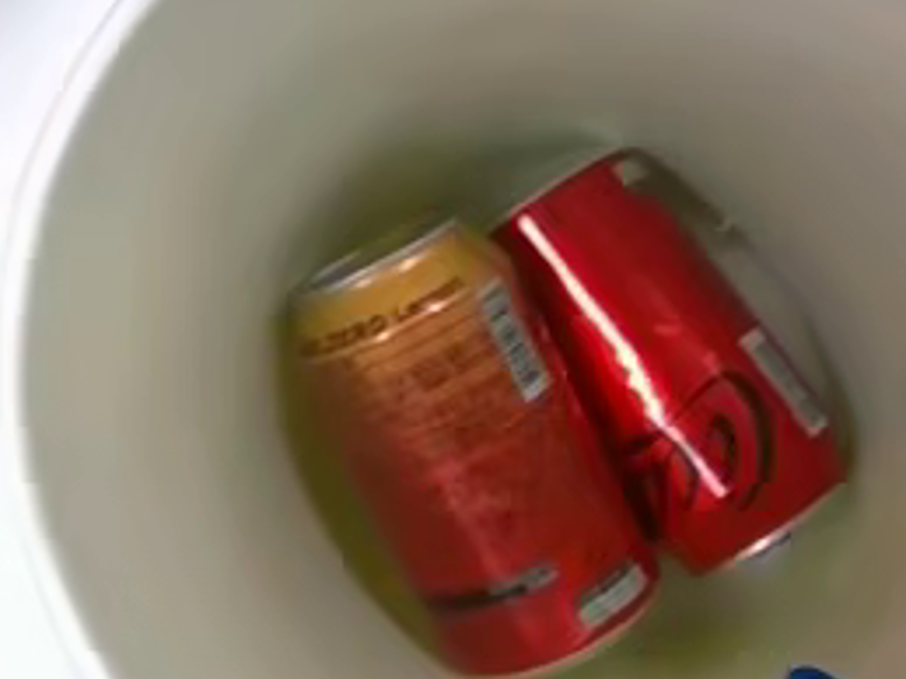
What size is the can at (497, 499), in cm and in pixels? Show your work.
True size ≈ 12.0 cm
Endpoints: (365, 250), (581, 655)
Apparent size = √((581 − 365)² + (655 − 250)²) = 459 px
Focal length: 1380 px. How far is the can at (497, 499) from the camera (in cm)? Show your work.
Depth = focal length × true size / apparent size = 1380 × 12.0 / 459 = 36.1 cm
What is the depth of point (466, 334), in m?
0.358
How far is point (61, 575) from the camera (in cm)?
24.5
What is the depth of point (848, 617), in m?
0.337
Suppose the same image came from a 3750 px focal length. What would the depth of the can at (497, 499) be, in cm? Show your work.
Depth = focal length × true size / apparent size = 3750 × 12.0 / 459 = 98.0 cm
